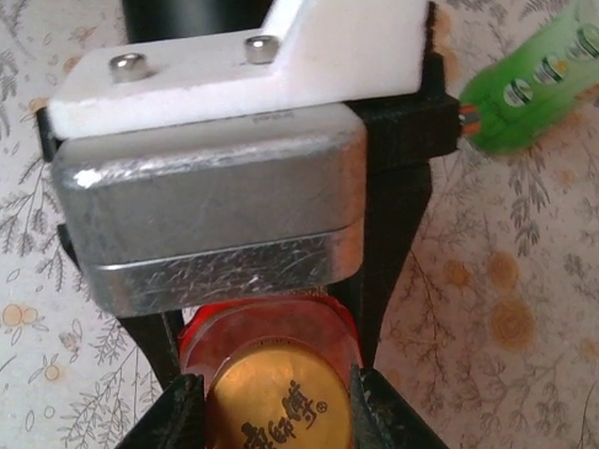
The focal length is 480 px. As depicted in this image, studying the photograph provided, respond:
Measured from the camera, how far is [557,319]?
375 mm

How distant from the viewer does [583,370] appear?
37.0cm

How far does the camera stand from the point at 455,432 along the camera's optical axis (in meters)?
0.331

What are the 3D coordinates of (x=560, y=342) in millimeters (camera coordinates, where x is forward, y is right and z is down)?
(370, 196, 89)

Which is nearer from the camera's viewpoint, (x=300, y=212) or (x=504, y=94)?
(x=300, y=212)

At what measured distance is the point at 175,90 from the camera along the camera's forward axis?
2.44 inches

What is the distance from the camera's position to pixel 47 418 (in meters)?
0.266

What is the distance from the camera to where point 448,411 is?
13.12 inches

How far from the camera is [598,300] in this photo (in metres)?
0.389

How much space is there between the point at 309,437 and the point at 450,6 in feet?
1.395

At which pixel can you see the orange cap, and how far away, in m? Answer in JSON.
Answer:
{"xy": [281, 426], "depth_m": 0.086}

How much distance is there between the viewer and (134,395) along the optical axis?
0.282 metres

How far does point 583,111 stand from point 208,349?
43.3cm

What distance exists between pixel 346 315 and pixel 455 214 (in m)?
0.255

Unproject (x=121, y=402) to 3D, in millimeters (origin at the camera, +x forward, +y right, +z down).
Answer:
(278, -107, 107)

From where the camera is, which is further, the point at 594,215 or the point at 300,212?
the point at 594,215

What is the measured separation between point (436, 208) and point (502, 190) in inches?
2.48

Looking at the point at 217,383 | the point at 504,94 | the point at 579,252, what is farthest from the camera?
the point at 579,252
